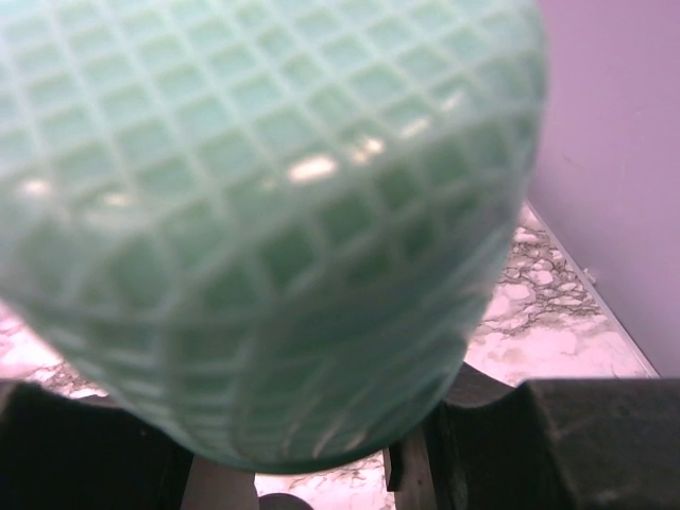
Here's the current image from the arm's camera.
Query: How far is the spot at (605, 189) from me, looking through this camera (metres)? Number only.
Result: 0.522
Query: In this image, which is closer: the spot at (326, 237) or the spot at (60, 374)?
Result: spot at (326, 237)
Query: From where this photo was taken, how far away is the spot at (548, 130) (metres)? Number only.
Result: 0.592
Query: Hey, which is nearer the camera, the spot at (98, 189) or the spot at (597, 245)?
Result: spot at (98, 189)
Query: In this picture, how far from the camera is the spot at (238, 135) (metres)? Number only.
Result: 0.046
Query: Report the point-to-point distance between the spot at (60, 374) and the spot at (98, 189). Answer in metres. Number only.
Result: 0.622
